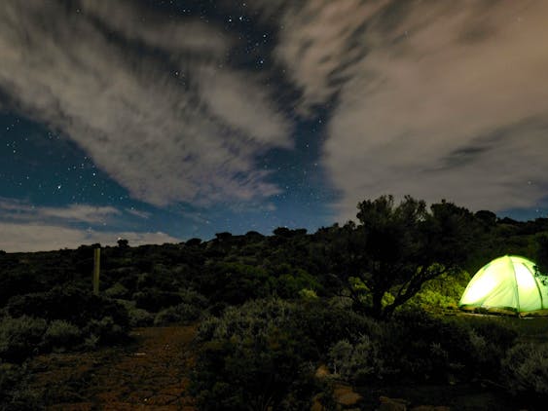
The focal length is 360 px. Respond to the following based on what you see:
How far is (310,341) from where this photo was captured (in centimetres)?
416

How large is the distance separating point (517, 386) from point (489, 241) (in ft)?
15.9

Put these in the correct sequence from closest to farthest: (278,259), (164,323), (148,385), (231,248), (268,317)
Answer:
1. (148,385)
2. (268,317)
3. (164,323)
4. (278,259)
5. (231,248)

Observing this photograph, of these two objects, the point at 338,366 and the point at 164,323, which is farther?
the point at 164,323

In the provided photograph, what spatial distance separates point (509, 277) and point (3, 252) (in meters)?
48.6

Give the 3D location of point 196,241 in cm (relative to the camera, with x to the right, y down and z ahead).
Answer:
(-1188, 547, 5412)

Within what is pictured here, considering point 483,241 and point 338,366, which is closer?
point 338,366

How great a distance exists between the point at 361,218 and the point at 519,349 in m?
4.43

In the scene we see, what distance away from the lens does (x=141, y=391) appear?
6.03 m

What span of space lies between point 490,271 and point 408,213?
736 cm

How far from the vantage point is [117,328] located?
10.0 meters

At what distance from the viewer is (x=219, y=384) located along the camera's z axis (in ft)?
10.9

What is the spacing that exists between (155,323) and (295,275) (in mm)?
8083

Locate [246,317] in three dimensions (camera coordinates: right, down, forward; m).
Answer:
(-0.78, 3.19, 10.15)

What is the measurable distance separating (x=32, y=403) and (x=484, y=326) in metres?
8.21

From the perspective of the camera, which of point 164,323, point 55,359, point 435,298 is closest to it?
point 55,359

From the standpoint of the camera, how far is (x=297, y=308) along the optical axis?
1057 cm

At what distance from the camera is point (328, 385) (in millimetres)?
3911

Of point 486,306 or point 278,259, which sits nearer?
point 486,306

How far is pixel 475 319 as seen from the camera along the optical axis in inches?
333

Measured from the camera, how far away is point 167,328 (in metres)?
12.4

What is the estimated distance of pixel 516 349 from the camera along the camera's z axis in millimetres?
5958

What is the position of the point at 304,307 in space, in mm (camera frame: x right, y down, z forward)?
(923, 3197, 11347)
